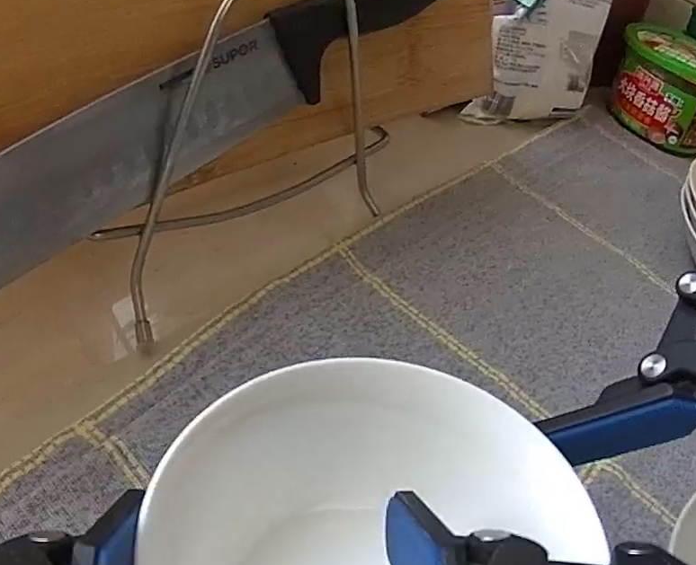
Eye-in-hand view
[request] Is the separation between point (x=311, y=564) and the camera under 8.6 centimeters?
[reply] No.
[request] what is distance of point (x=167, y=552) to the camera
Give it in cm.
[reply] 13.2 centimeters.
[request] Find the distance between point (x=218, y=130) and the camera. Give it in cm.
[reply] 26.2 centimeters.
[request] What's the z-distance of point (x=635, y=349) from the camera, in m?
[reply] 0.328 meters.
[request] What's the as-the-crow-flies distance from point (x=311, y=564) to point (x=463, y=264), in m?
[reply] 0.217 meters.
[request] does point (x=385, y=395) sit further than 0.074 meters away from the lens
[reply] Yes.
